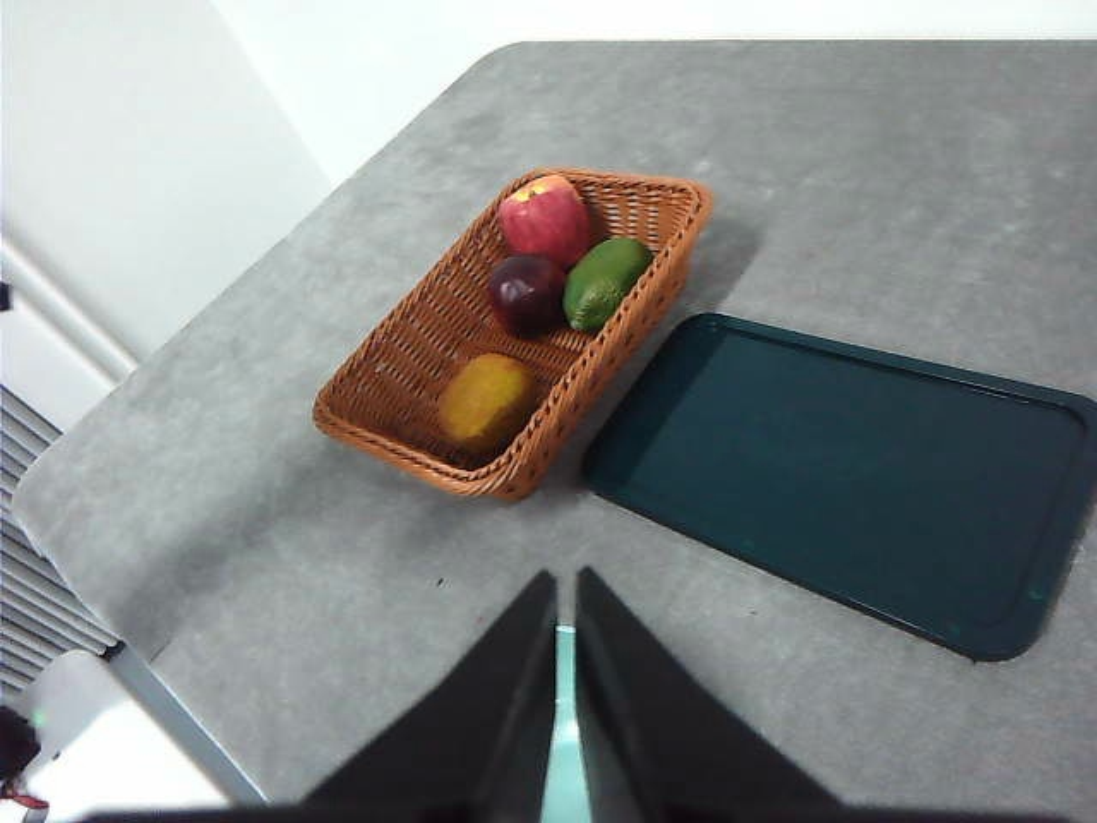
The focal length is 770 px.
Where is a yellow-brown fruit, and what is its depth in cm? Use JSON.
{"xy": [484, 400], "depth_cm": 50.4}
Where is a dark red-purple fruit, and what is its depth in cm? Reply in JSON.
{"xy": [527, 292], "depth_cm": 54.8}
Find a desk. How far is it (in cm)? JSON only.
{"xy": [892, 155], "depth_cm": 60.1}
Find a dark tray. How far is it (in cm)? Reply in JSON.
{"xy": [857, 480], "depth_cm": 43.3}
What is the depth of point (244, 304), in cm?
79.2
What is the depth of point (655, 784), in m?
0.07
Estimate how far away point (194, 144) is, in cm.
137.6
